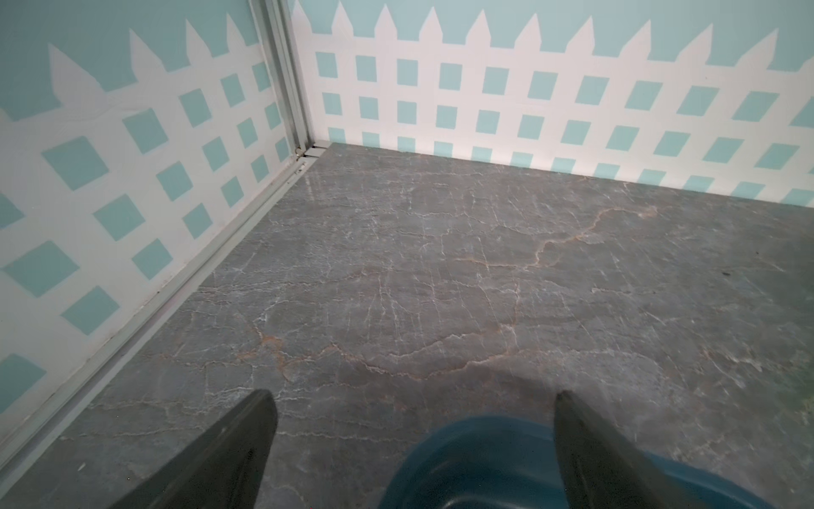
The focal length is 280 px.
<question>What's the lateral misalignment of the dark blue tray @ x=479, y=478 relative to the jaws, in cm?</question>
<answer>Right by 3.7 centimetres.</answer>
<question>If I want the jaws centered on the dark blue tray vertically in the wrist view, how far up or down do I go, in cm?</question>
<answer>Down by 8.1 centimetres.</answer>
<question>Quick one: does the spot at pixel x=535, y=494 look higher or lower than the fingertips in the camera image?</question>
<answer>Lower.</answer>
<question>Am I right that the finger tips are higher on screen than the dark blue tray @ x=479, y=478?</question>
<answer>Yes.</answer>
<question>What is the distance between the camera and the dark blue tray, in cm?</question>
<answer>14.9 centimetres.</answer>
